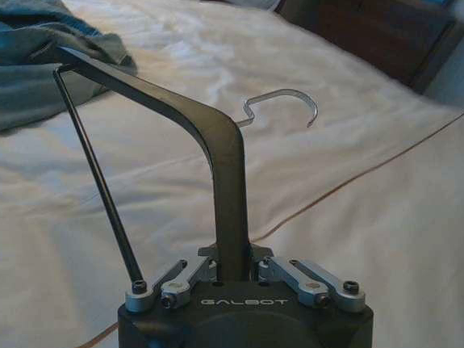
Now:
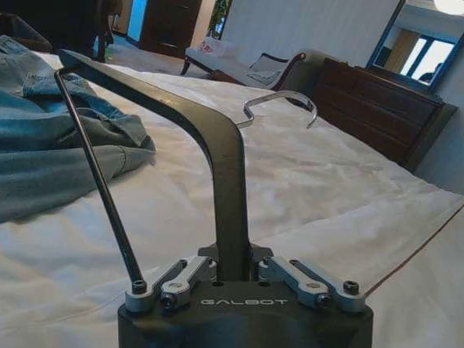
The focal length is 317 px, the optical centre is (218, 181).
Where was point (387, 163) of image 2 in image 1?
[386, 82]
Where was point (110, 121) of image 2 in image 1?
[86, 38]
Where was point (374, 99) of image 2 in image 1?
[381, 19]
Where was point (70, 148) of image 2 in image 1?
[44, 64]
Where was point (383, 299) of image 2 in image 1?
[354, 193]
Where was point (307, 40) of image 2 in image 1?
out of view
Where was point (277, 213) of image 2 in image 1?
[261, 126]
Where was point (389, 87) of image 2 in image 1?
[398, 3]
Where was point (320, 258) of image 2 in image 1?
[296, 160]
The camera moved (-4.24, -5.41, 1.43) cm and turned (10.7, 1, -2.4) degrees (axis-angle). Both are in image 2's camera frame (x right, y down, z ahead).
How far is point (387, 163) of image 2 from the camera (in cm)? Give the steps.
Match in image 1: (386, 82)
Lens distortion: small
Without the rotation = (386, 82) rotated by (-10.7, -1, 2.4) degrees = (376, 151)
Disparity in y = 151 - 163 = -12 px
Pixels from centre = 151 - 181 = -30 px
Depth = (focal length * move down - pixels from centre * move ahead) / disparity = (317 * (-5.41) - (-30) * 1.43) / (-12) = (-1714.97 - (-42.9)) / (-12) = -1672.07 / (-12) = 139.3 cm
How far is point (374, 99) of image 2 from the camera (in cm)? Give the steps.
Match in image 1: (381, 19)
Lens distortion: small
Without the rotation = (381, 19) rotated by (-10.7, -1, 2.4) degrees = (368, 95)
Disparity in x = 368 - 374 = -6 px, too small to triangulate
Depth ≈ 280.8 cm
